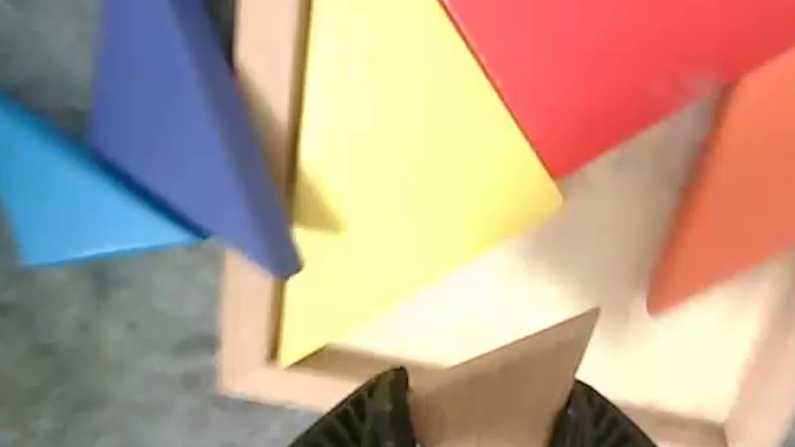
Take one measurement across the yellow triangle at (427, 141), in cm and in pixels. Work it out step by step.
Physical size ≈ 4.3 cm
Edge pixels: (300, 129), (533, 151)
Apparent size = sqrt((533 - 300)^2 + (151 - 129)^2) = 234 px
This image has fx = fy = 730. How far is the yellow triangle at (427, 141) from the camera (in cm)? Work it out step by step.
Depth = focal length * physical size / apparent size = 730 * 4.3 / 234 = 13.4 cm
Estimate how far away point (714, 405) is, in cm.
16.6
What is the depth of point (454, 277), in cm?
15.5
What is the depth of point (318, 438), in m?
0.106
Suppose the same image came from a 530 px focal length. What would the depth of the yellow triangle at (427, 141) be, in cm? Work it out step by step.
Depth = focal length * physical size / apparent size = 530 * 4.3 / 234 = 9.7 cm
